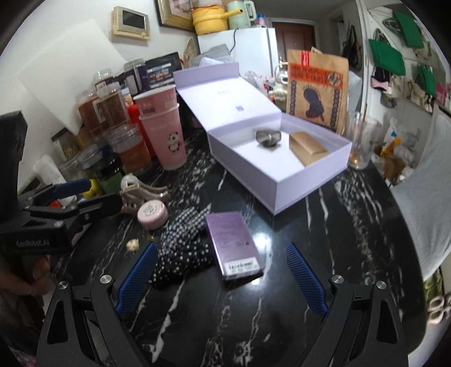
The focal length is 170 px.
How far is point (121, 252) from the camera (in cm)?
22.9
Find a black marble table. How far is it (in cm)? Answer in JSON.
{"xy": [352, 226], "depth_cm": 20.3}
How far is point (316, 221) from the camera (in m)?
0.225
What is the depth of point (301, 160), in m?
0.325
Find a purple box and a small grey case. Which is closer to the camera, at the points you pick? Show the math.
Purple box: at (234, 246), depth ≈ 19.4 cm
Small grey case: at (268, 138), depth ≈ 37.0 cm
Comparison: 19.4 < 37.0
Answer: purple box
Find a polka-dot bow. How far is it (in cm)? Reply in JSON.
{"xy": [183, 240], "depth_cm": 21.1}
